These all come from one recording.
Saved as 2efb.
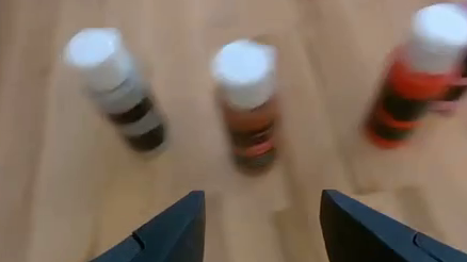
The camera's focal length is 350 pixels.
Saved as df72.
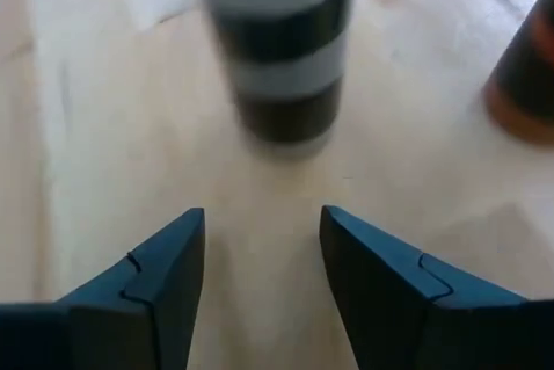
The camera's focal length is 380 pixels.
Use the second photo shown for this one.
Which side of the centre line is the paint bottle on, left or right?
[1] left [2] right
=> [2]
